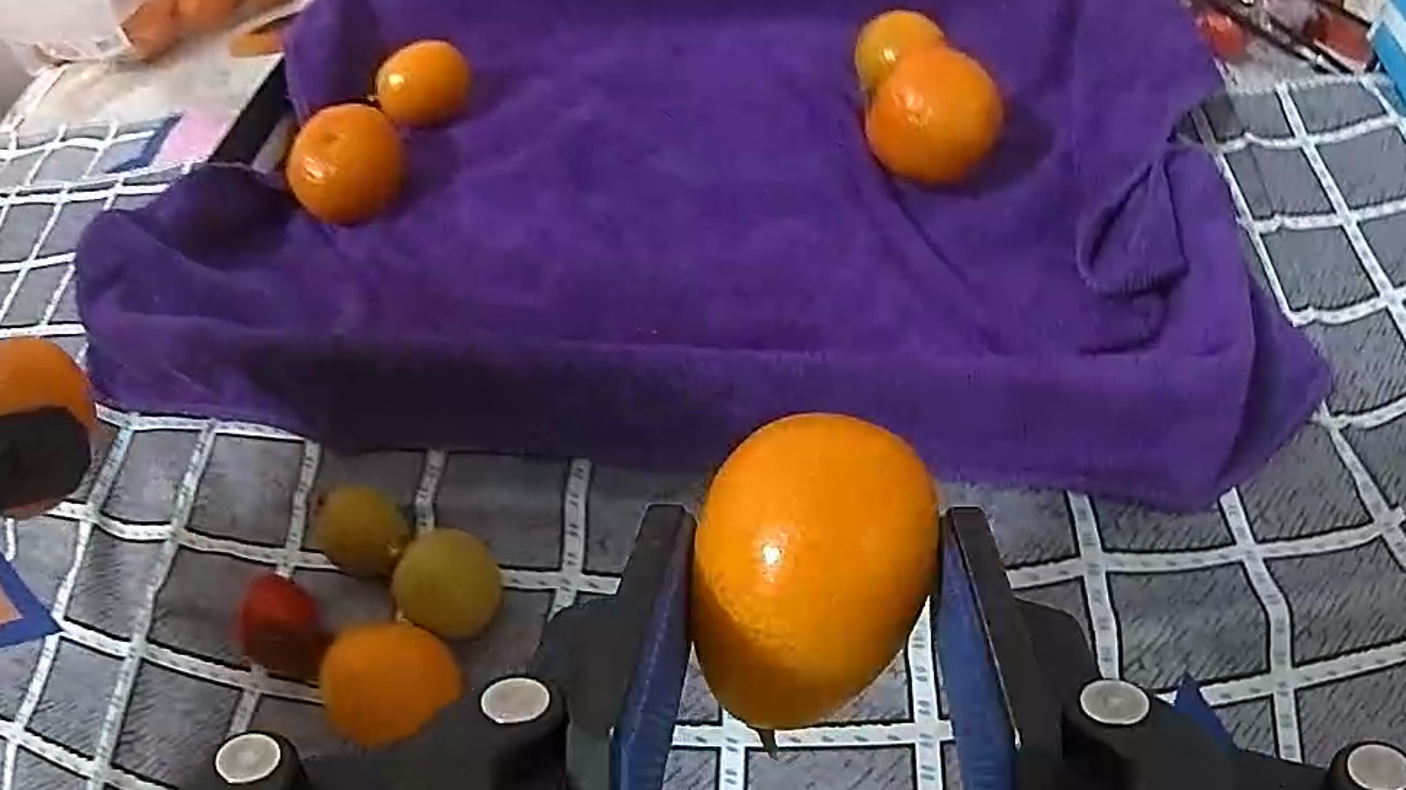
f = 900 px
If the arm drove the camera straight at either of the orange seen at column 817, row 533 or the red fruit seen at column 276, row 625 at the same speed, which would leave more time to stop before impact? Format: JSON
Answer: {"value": "the red fruit"}
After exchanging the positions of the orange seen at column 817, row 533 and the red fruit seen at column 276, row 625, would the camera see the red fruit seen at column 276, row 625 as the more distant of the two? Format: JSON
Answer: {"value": "no"}
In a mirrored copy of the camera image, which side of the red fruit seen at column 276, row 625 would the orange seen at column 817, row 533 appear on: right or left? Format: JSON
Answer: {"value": "left"}
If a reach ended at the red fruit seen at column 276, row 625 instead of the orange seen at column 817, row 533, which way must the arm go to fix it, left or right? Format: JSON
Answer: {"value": "right"}
